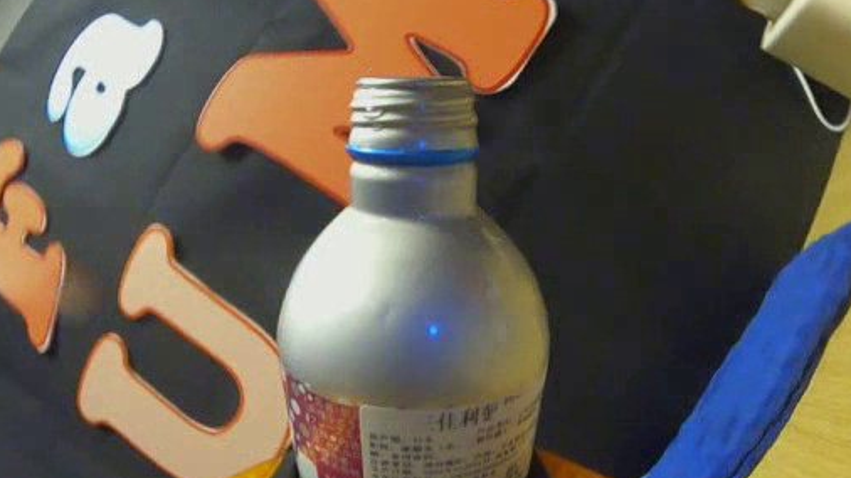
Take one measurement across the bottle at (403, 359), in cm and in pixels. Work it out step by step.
Real size ~ 5.4 cm
Edges: (281, 359), (547, 359)
Size in pixels = 547 - 281 = 266 px
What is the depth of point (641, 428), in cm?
40.8
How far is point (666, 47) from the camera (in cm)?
49.1
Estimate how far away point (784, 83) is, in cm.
46.4
